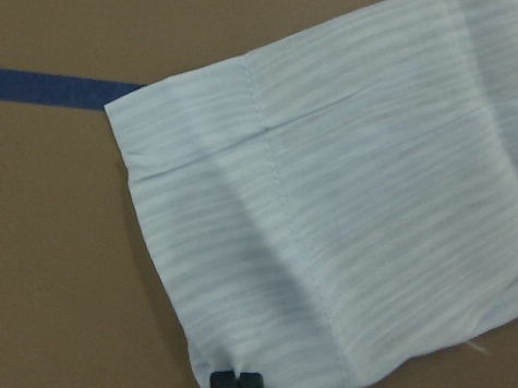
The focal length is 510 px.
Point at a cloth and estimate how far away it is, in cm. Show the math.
Pixel: (339, 181)
Opposite edges: (321, 26), (436, 348)
Size in the image = √((436 − 321)² + (348 − 26)²) = 342 px
Actual size ≈ 11.8 cm
Distance = focal length × actual size / size in the image = 510 × 11.8 / 342 = 17.6 cm
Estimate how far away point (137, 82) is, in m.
0.17
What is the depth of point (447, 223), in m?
0.18
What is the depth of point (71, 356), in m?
0.15
